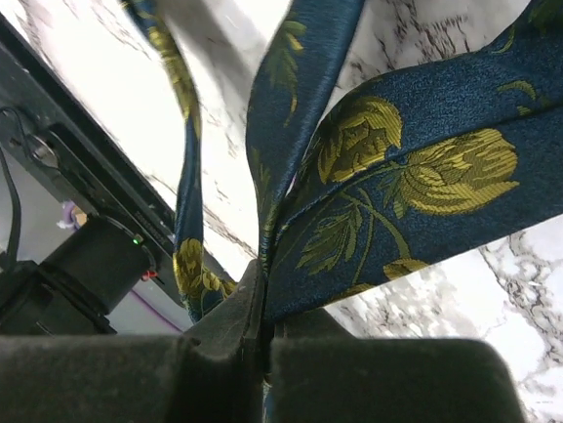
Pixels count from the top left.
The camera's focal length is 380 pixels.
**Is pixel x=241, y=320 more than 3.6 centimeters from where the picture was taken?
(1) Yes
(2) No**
(1)

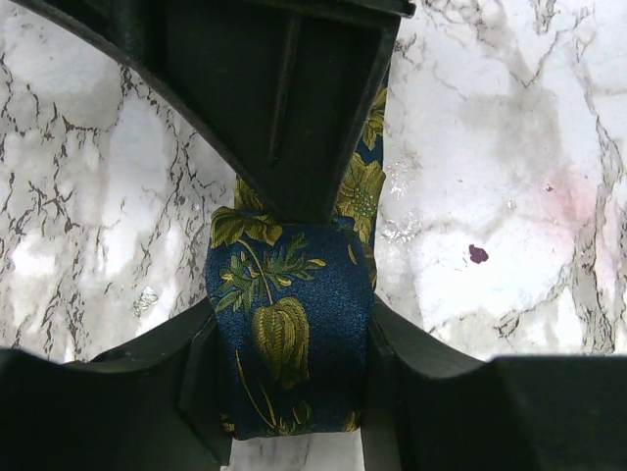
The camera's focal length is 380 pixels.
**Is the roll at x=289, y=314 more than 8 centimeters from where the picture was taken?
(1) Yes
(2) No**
(1)

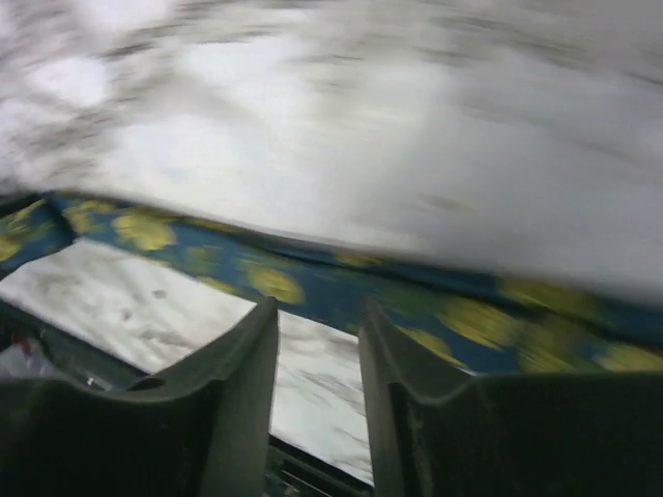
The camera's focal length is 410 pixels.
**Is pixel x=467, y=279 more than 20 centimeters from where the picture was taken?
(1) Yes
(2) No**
(2)

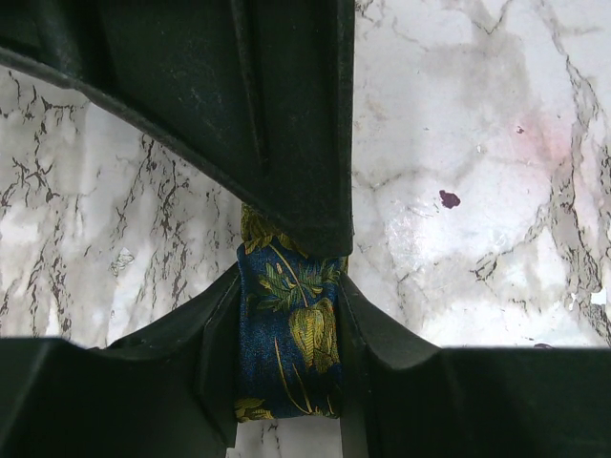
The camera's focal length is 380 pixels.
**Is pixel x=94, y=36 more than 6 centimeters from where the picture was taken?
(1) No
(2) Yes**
(2)

